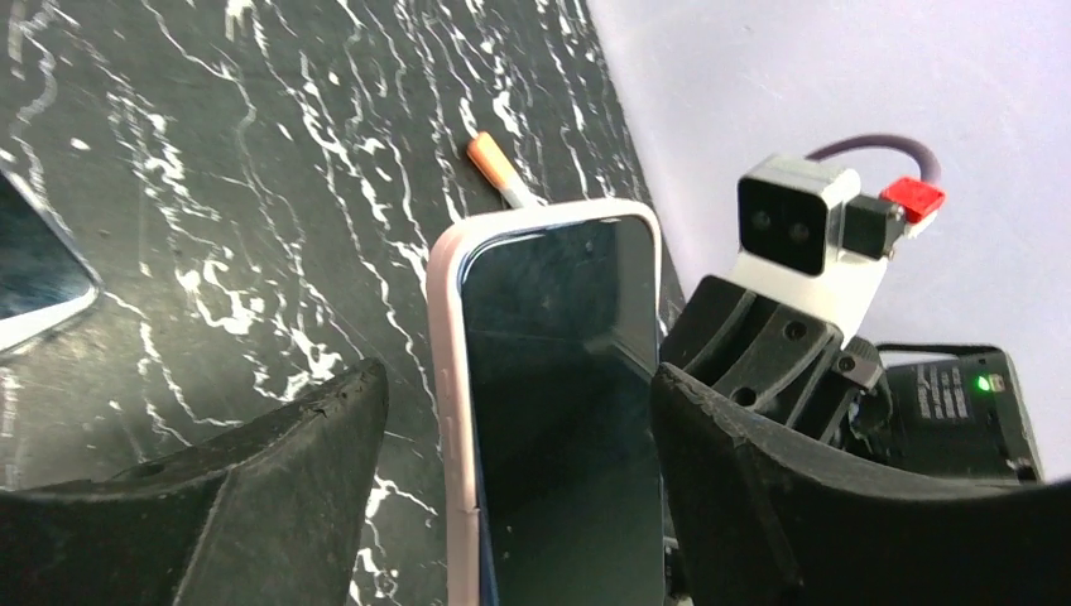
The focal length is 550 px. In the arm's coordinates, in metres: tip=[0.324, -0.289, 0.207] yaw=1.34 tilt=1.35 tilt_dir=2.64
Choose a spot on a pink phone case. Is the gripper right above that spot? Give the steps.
Pink phone case: pixel (481, 227)
Where the gripper would land: (517, 373)
Error right in the picture ≈ -0.034 m
Error up in the picture ≈ 0.024 m
Picture right, in the arm's axes = (cos(yaw), sin(yaw)) = (cos(1.34), sin(1.34)) = (0.229, 0.973)
Picture up, in the arm's axes = (-sin(yaw), cos(yaw)) = (-0.973, 0.229)
Move = error right × picture right + error up × picture up = -0.034 × (0.229, 0.973) + 0.024 × (-0.973, 0.229) = (-0.031, -0.028) m
New position = tip + move = (0.324, -0.289) + (-0.031, -0.028) = (0.293, -0.317) m
Length of the move = √((-0.031)² + (-0.028)²) = 0.042 m
Lined up (within 0.02 m)? 0.042 ≥ 0.02, so no
